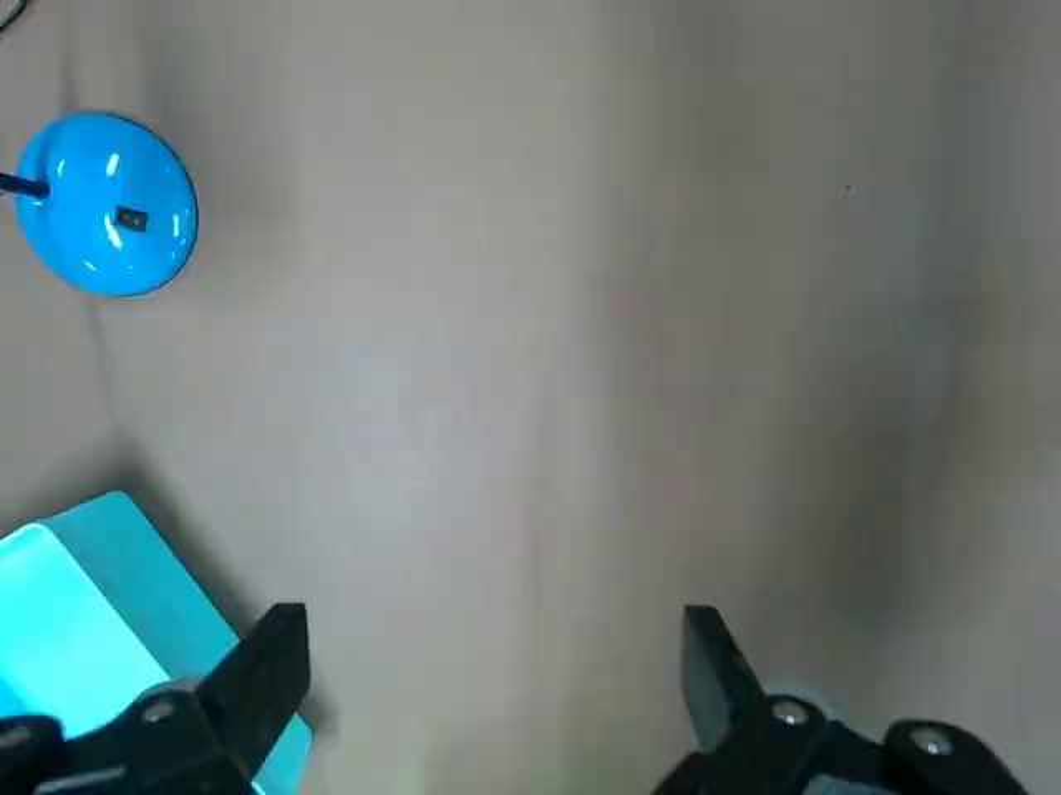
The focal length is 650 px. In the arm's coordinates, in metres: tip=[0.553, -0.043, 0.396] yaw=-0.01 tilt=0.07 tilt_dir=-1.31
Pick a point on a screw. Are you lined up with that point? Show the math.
Screw: at (925, 737)
Spot straight below the gripper: (522, 375)
Gap right in the image ≈ 0.064 m
Gap up in the image ≈ 0.016 m, after correcting for the viewing angle (in raw pixels, the point is below the landing spot)
Image right, in the arm's axes = (cos(yaw), sin(yaw)) = (cos(-0.01), sin(-0.01)) = (1.000, -0.010)
Image up, in the arm's axes = (-sin(yaw), cos(yaw)) = (0.010, 1.000)
Move = gap right × image right + gap up × image up = 0.064 × (1.000, -0.010) + 0.016 × (0.010, 1.000) = (0.064, 0.015) m
Target = tip + move = (0.553, -0.043) + (0.064, 0.015) = (0.617, -0.028) m
Length of the move = √(0.064² + 0.015²) = 0.066 m
Lined up (within 0.02 m)? 0.066 ≥ 0.02, so no
